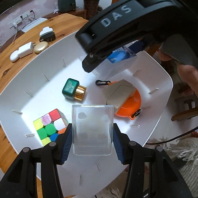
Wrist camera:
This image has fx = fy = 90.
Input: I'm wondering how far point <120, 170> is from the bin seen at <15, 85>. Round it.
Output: About 9 inches
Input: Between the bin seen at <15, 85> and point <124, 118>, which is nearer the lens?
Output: The bin seen at <15, 85>
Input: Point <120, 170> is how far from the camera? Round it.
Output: About 4 inches
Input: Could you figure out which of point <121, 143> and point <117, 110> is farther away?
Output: Point <117, 110>
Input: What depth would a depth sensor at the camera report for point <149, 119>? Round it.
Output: About 6 inches
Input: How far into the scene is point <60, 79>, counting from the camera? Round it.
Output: About 8 inches
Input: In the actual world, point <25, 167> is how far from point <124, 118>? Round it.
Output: About 8 inches
